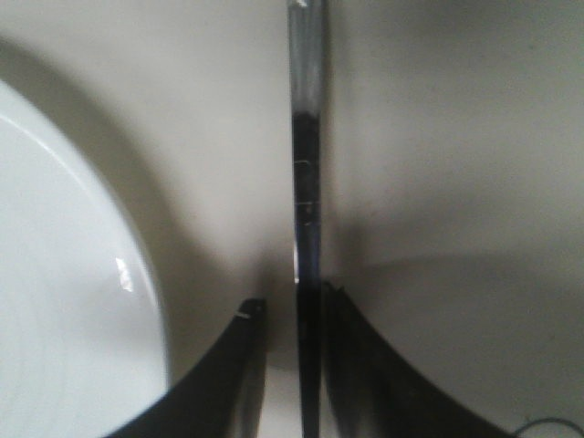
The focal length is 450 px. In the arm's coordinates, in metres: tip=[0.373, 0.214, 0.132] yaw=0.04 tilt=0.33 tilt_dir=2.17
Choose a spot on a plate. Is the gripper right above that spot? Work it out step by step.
Plate: pixel (84, 350)
Spot straight below the gripper: (304, 322)
Error right in the image ≈ -0.064 m
Error up in the image ≈ -0.008 m
Image right, in the arm's axes = (cos(yaw), sin(yaw)) = (cos(0.04), sin(0.04)) = (0.999, 0.040)
Image up, in the arm's axes = (-sin(yaw), cos(yaw)) = (-0.040, 0.999)
Move = error right × image right + error up × image up = -0.064 × (0.999, 0.040) + (-0.008) × (-0.040, 0.999) = (-0.064, -0.011) m
Goal = tip + move = (0.373, 0.214) + (-0.064, -0.011) = (0.309, 0.203) m
Length of the move = √((-0.064)² + (-0.011)²) = 0.065 m
Lined up (within 0.02 m)? 0.065 ≥ 0.02, so no
